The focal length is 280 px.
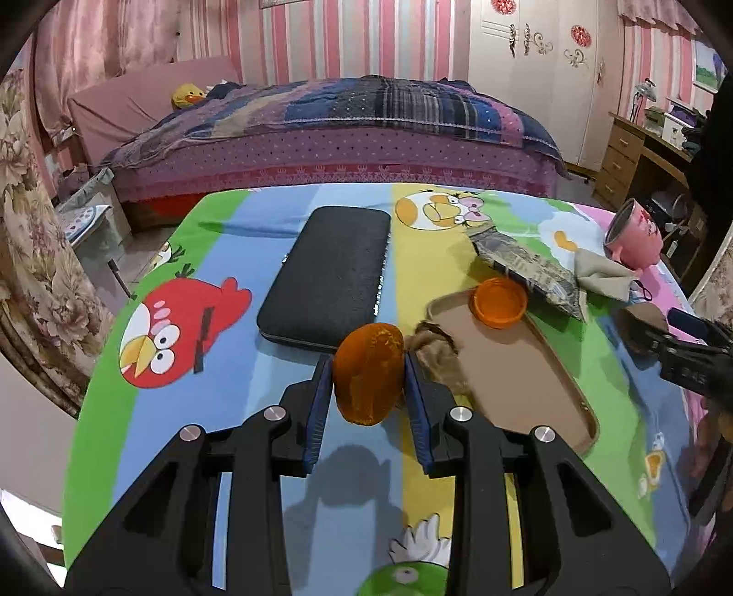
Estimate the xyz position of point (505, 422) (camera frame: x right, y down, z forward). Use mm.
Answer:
(83, 78, 141)

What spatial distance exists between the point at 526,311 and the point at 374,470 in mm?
165

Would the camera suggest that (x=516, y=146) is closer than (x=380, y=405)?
No

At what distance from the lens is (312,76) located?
215.6cm

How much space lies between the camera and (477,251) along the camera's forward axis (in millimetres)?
200

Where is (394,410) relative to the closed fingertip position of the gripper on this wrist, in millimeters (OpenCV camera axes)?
(17, 34, 24)

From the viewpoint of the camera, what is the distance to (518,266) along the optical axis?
198 millimetres

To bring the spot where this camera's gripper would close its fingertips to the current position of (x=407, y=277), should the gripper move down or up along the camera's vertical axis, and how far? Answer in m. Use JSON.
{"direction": "up", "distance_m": 0.046}

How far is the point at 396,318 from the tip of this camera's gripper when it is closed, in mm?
76

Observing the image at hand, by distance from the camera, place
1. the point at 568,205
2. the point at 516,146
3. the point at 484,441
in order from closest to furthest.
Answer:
the point at 484,441 < the point at 568,205 < the point at 516,146

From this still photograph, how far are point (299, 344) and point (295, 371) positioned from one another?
0.018 meters

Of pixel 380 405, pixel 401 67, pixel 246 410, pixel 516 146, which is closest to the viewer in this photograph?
pixel 380 405

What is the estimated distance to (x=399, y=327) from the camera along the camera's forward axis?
196 millimetres

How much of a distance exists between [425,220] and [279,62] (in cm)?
296.1

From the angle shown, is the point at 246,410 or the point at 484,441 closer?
the point at 484,441

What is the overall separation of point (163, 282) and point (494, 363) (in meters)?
0.299

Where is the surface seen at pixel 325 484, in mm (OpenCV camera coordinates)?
(-22, 103, 124)

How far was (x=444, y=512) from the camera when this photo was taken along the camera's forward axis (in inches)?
4.36

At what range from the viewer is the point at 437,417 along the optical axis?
76 mm

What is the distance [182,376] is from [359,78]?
2810 mm

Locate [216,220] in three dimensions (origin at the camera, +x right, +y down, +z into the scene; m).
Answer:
(-0.178, -0.085, 0.296)

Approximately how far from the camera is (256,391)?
0.530 feet

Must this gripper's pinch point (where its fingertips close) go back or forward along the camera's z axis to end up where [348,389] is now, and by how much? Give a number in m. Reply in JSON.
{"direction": "back", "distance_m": 0.025}

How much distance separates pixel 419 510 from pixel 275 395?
0.108 metres

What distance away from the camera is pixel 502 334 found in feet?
0.611

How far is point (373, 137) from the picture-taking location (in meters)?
0.853
